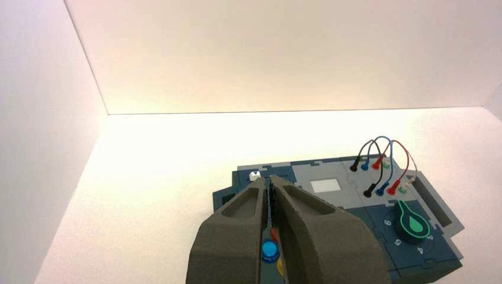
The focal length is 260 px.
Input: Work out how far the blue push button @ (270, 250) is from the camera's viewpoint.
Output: 0.37 meters
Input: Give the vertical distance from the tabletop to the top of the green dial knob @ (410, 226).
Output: 0.11 meters
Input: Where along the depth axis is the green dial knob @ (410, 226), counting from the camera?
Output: 0.38 meters
